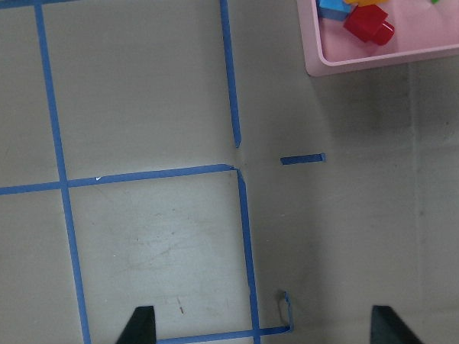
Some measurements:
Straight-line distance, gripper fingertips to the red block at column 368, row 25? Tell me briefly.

Measured from the fingertips, the red block at column 368, row 25 is 16.0 inches away.

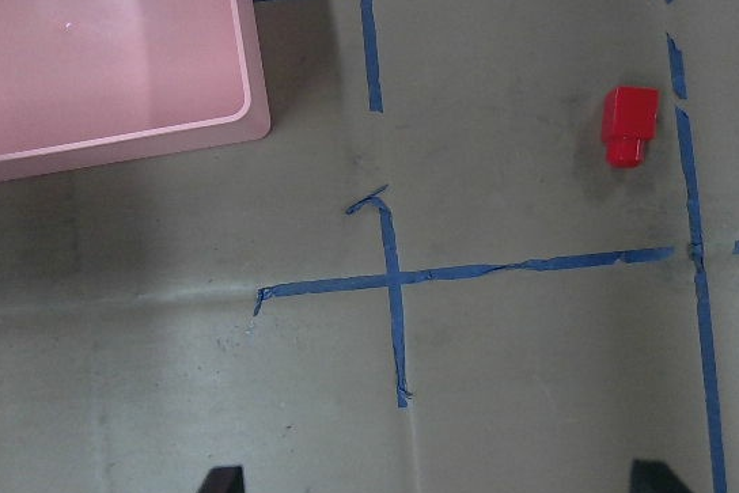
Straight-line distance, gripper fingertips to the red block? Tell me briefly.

Measured from the fingertips, the red block is 14.8 inches away.

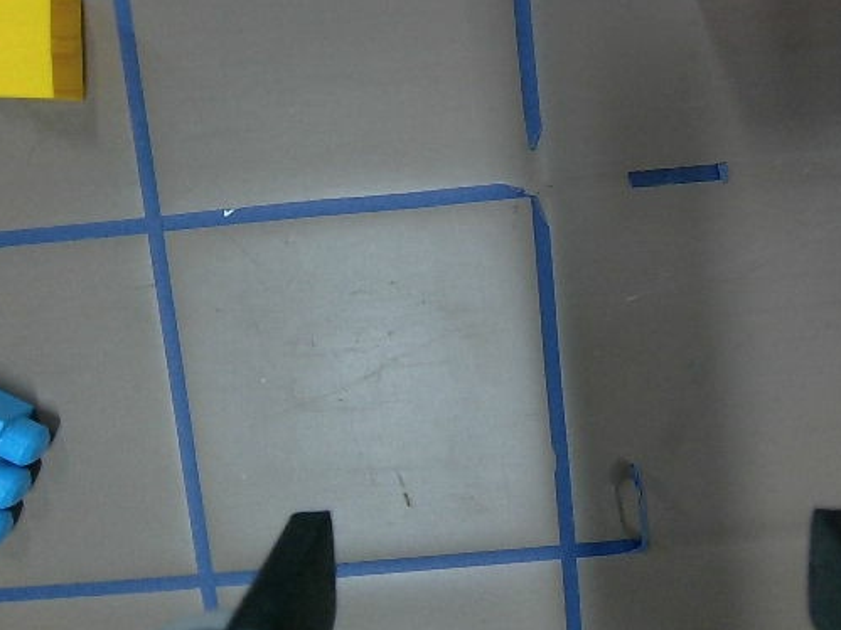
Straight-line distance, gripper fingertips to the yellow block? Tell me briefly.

Measured from the fingertips, the yellow block is 17.3 inches away.

